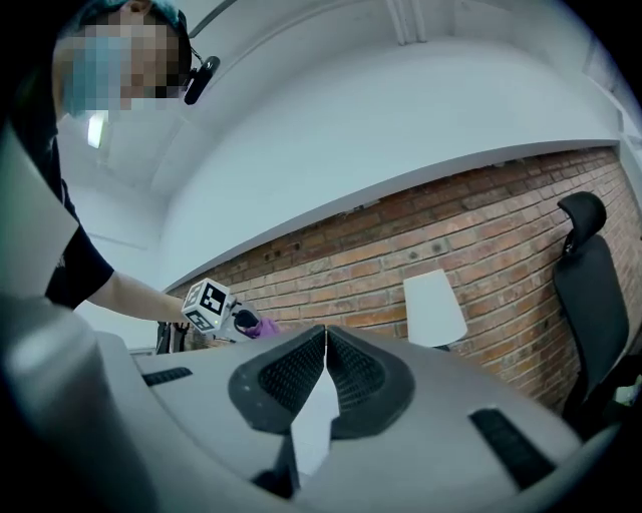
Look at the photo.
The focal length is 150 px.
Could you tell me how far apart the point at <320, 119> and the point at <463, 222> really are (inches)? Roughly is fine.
31 inches.

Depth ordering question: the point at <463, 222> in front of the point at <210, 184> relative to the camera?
Yes.

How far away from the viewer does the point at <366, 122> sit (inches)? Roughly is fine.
19 inches.

